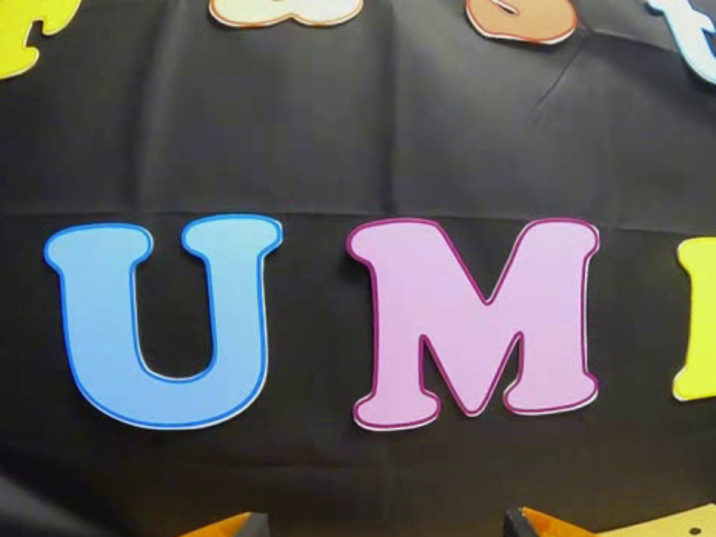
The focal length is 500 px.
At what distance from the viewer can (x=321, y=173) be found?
66.4 cm

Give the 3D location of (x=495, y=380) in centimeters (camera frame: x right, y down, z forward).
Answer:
(18.8, 17.5, 65.4)

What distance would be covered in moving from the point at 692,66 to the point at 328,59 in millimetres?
701

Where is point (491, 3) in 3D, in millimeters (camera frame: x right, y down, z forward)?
(218, -525, 725)

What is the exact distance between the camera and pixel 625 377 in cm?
66.9

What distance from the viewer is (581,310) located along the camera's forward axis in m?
0.664

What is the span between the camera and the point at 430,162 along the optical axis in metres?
0.679

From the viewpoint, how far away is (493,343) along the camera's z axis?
0.654 meters

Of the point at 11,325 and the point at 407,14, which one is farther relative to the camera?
the point at 407,14

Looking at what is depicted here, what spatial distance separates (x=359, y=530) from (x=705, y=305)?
0.698 meters

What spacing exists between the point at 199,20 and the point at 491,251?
2.008 feet

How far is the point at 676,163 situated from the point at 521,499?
681 mm

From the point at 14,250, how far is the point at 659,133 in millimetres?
1048

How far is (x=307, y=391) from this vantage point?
643 millimetres

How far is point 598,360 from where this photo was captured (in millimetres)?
669

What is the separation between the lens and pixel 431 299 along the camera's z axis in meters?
0.653

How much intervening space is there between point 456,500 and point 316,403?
0.907 feet

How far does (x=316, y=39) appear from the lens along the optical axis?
2.252ft

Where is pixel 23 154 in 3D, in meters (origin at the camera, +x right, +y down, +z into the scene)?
(-0.517, -0.206, 0.621)
